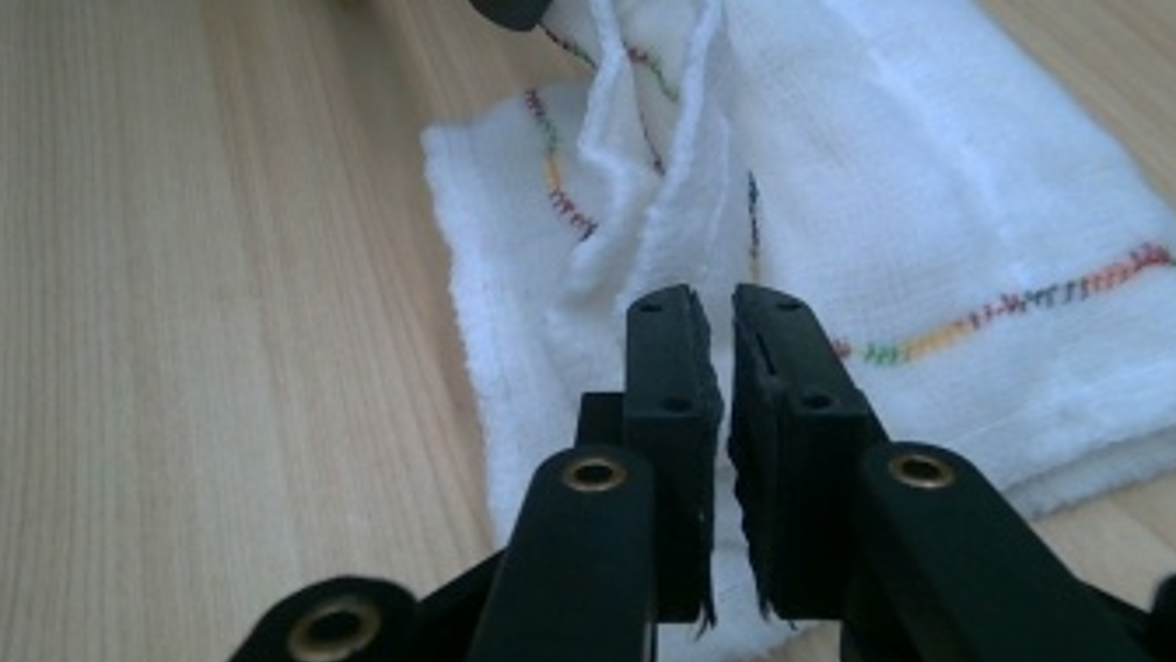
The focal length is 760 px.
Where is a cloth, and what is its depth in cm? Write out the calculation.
Pixel: (813, 141)
Endpoints: (443, 230), (1156, 197)
Size in the image = sqrt((1156 - 443)^2 + (230 - 197)^2) = 714 px
True size: about 14.9 cm
Distance from the camera = focal length * true size / size in the image = 760 * 14.9 / 714 = 15.9 cm
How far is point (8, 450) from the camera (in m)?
0.154
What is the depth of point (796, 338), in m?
0.088
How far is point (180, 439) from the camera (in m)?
0.155
